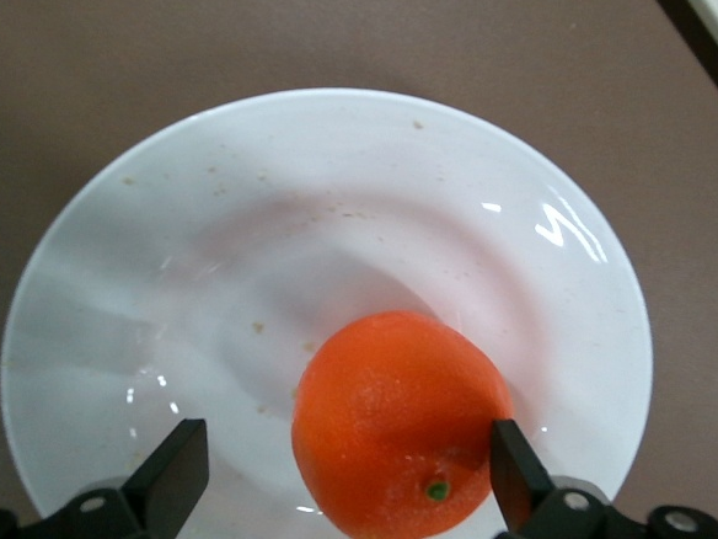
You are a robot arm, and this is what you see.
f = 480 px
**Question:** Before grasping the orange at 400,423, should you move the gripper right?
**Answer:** Yes.

